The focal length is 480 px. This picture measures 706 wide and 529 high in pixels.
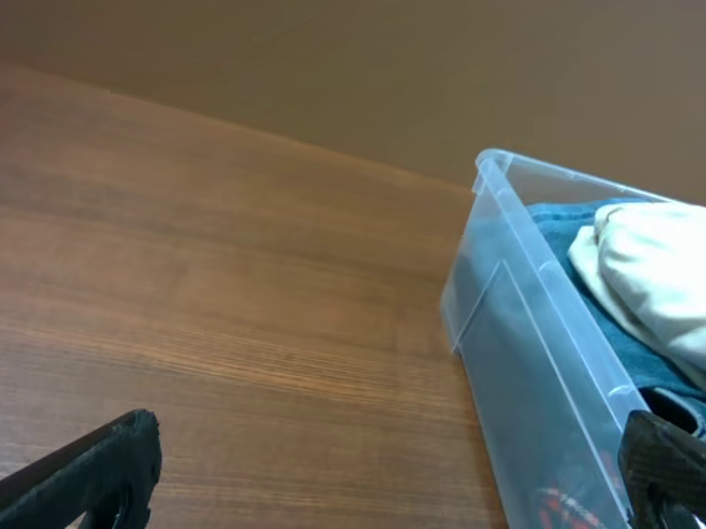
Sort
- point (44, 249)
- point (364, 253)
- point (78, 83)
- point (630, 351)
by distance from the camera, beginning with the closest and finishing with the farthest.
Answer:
point (630, 351) → point (44, 249) → point (364, 253) → point (78, 83)

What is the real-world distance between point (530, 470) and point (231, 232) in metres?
0.291

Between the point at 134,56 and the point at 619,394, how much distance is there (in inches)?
22.56

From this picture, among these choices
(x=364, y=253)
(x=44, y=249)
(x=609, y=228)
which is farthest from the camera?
(x=364, y=253)

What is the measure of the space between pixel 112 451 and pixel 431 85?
0.541 metres

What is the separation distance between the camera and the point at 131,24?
52.3 cm

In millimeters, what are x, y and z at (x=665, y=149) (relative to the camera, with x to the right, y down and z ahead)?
(406, -150, 585)

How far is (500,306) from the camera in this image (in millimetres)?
295

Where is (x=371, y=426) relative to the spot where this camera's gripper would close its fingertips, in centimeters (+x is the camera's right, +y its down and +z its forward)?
(0.5, 6.6, 19.8)

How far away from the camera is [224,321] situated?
1.088 feet

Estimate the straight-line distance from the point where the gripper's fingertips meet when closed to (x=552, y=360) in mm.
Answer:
162

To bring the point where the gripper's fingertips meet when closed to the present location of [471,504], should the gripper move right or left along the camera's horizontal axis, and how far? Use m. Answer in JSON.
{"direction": "right", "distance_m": 0.061}

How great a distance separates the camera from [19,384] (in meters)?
0.261

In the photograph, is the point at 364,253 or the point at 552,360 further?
the point at 364,253

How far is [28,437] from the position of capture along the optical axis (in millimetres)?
241

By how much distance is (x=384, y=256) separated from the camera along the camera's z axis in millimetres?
445

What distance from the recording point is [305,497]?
0.249 m

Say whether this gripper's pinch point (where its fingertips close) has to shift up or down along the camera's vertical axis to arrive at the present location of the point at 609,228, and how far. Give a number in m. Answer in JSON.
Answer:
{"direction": "up", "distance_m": 0.058}

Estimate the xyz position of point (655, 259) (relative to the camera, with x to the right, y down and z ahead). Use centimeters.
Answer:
(18.0, -0.3, 26.8)

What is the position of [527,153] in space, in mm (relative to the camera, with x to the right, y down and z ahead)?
(224, -143, 596)

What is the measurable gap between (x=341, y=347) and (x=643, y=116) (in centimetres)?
49.2

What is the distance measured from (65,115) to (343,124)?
28.6cm

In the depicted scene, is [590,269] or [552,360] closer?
[552,360]

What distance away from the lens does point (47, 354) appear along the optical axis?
279mm

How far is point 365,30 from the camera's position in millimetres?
516

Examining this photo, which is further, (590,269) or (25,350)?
(590,269)

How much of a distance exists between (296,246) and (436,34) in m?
0.290
